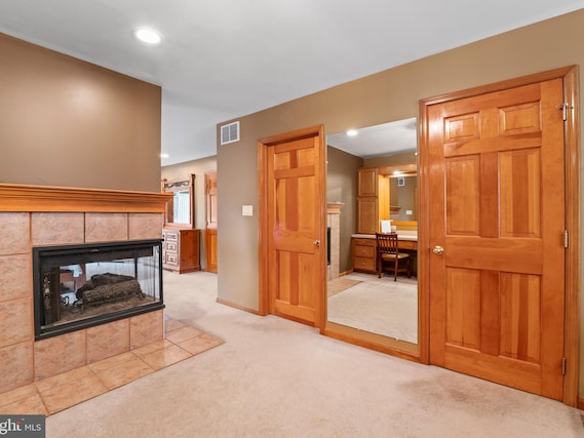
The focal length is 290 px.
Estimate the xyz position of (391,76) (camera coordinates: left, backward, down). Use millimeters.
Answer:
(-865, -2500, -1234)

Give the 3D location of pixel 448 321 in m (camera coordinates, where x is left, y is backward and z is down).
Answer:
(-1.23, -2.26, 0.81)

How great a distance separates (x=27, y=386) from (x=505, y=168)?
144 inches

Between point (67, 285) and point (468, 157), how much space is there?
3280 mm

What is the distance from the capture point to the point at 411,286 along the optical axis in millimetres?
2664

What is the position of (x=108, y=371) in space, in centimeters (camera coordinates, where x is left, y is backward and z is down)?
(138, -227, 116)

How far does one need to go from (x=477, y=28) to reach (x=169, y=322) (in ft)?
12.6

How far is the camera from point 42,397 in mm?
1963

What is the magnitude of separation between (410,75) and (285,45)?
1.05 metres

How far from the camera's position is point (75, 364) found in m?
2.31

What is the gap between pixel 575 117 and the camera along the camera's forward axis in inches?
69.2

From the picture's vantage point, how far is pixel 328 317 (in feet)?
9.69

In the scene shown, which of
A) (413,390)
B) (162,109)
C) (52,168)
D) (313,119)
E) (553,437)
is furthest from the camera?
(162,109)

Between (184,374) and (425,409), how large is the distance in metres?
1.70

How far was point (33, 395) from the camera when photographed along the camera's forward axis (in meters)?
1.99

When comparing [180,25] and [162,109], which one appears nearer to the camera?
[180,25]

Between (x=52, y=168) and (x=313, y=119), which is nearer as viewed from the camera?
(x=52, y=168)

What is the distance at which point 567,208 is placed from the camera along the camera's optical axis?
1796mm

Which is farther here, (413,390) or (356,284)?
(356,284)

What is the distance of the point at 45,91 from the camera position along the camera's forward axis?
7.81 feet

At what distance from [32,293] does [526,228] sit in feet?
11.4

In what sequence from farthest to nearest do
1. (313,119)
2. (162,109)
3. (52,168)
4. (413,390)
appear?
(162,109) → (313,119) → (52,168) → (413,390)

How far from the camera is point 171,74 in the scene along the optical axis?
8.94 ft
